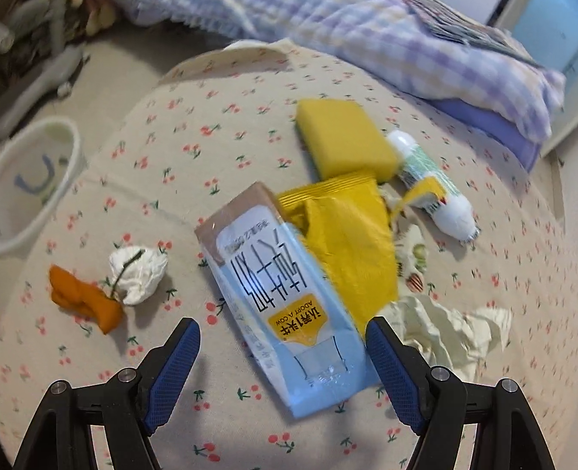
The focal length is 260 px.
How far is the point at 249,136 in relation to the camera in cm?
22.0

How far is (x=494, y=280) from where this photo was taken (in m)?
0.203

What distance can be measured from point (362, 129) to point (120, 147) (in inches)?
8.68

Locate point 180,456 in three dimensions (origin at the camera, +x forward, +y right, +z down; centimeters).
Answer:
(10.9, -6.7, 13.4)

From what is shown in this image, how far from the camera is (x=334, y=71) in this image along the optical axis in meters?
0.294

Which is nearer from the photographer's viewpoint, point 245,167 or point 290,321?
point 290,321

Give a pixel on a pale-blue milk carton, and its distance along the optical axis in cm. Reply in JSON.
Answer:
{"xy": [278, 294], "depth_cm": 12.4}

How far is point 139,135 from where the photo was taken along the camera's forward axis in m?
0.214

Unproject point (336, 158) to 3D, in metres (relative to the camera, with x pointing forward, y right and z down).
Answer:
(0.181, 0.034, -0.055)

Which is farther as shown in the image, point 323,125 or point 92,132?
point 92,132

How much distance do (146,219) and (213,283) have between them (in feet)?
0.233

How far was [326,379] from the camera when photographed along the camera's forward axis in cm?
11.1

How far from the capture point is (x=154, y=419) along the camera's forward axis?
0.185ft

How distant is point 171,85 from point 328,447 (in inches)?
14.73

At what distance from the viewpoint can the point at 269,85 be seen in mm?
259

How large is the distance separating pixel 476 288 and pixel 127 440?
0.261m

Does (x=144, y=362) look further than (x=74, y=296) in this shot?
No

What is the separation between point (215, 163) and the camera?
0.202 metres
